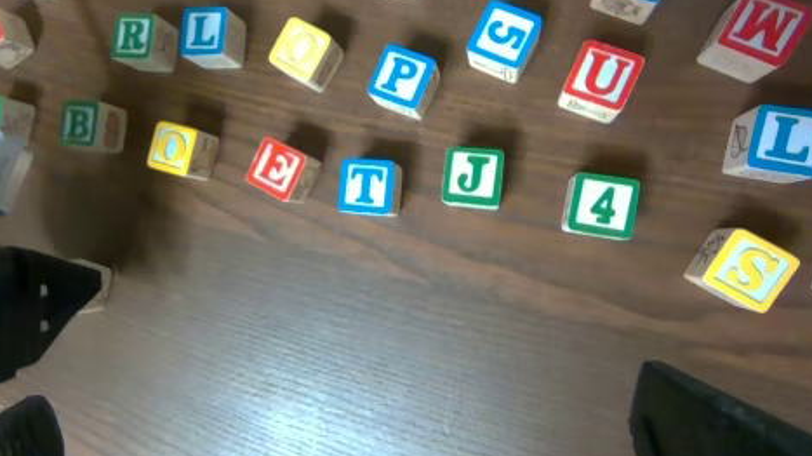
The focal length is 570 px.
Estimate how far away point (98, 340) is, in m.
0.400
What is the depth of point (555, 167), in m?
0.315
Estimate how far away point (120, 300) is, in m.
0.395
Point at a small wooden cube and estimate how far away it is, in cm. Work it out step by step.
Pixel: (743, 268)
Opposite edges: (724, 300), (759, 238)
Size in pixels = √((759 − 724)² + (300 − 238)²) = 71 px
Physical size ≈ 3.3 cm
Distance from the camera = focal length × physical size ÷ size in pixels = 570 × 3.3 ÷ 71 = 26.5 cm
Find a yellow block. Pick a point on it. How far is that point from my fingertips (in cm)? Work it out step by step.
Where the fingertips would meet: pixel (325, 427), depth ≈ 9.5 cm
Yellow block: pixel (303, 46), depth ≈ 32.8 cm
Ahead = object depth − fingertip depth = 32.8 − 9.5 = 23.3 cm
Right of the fingertips ≈ -1.3 cm
Down from the fingertips ≈ -13.6 cm
Total distance = √(ahead² + right² + down²) = √(23.3² + (-1.3)² + (-13.6)²) = 27.0 cm
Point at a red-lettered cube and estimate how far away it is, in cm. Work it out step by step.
Pixel: (600, 82)
Opposite edges: (587, 116), (614, 48)
Size in pixels = √((614 − 587)² + (116 − 48)²) = 73 px
Physical size ≈ 3.5 cm
Distance from the camera = focal length × physical size ÷ size in pixels = 570 × 3.5 ÷ 73 = 27.3 cm
